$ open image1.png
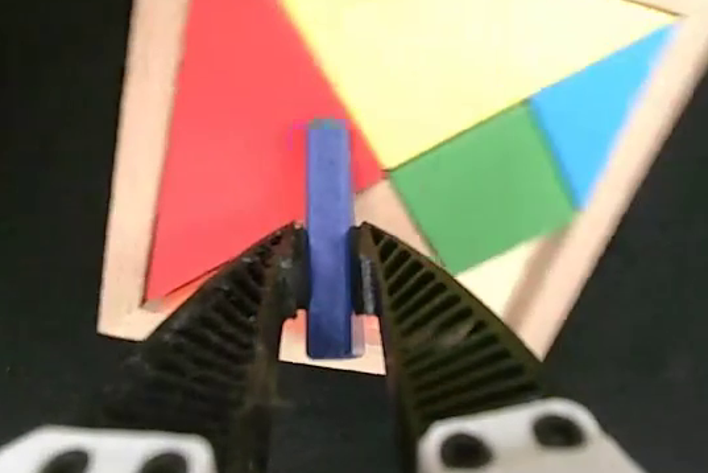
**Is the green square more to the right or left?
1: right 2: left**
1

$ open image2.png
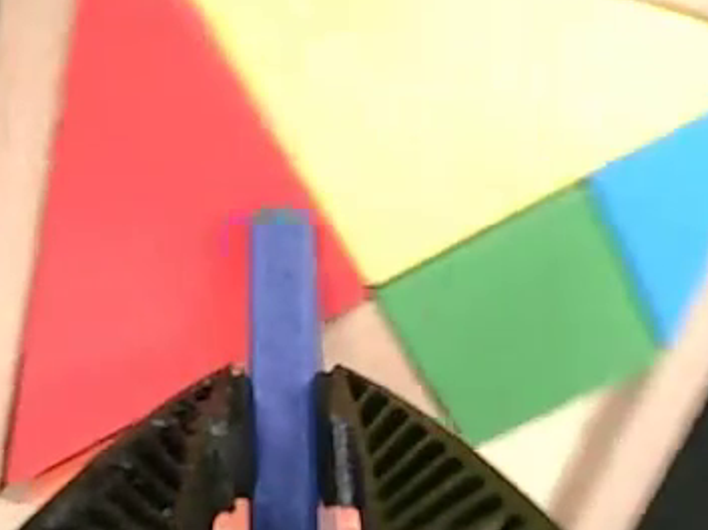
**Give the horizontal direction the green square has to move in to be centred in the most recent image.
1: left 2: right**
1

